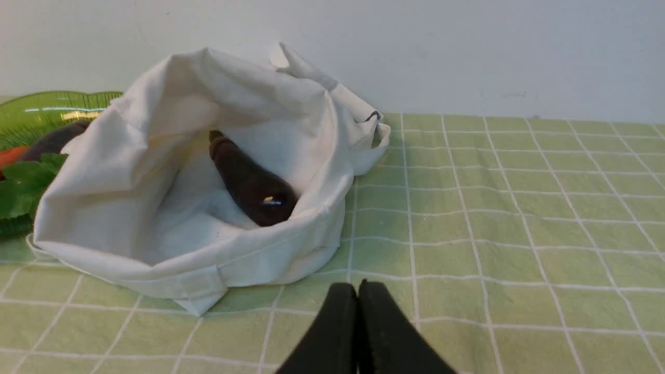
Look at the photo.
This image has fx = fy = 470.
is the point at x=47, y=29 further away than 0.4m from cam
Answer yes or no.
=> Yes.
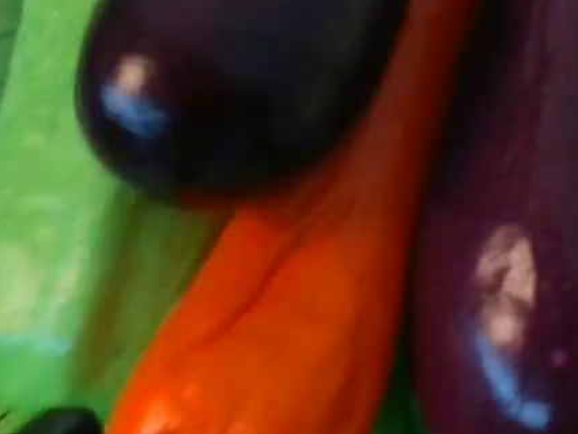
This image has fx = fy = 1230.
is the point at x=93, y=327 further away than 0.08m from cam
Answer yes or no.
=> Yes.
